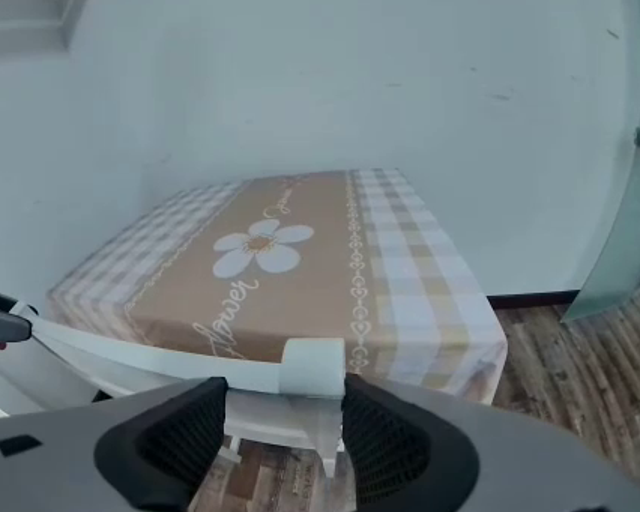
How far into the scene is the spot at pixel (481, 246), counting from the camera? Maybe 85.9 cm.
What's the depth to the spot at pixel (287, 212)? That's 44.8 cm.
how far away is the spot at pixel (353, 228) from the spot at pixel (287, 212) Looks like 15.0 cm.
